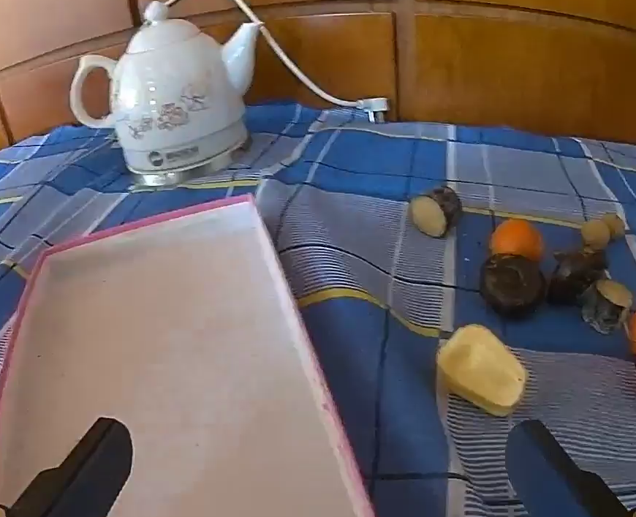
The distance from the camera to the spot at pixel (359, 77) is 22.5 in.
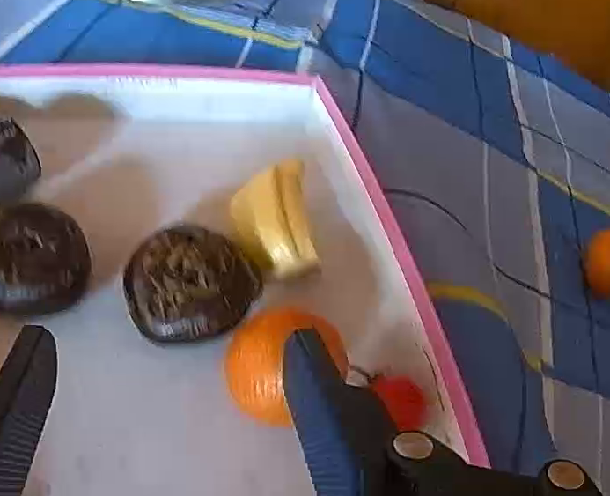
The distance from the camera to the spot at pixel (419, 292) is 8.1 in.
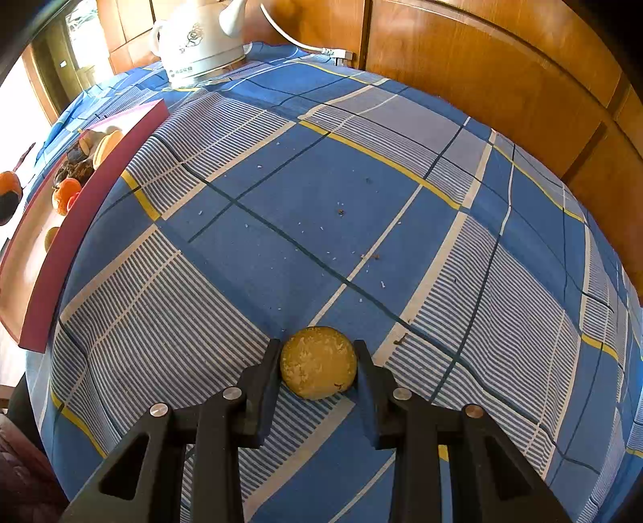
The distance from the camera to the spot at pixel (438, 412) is 2.7 in.
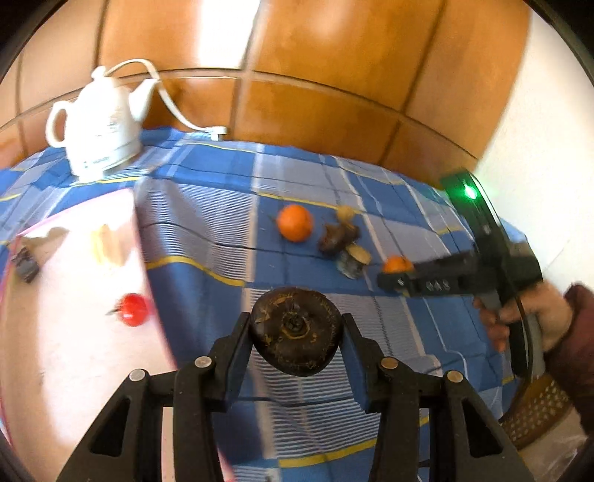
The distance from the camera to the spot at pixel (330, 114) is 17.6 in.
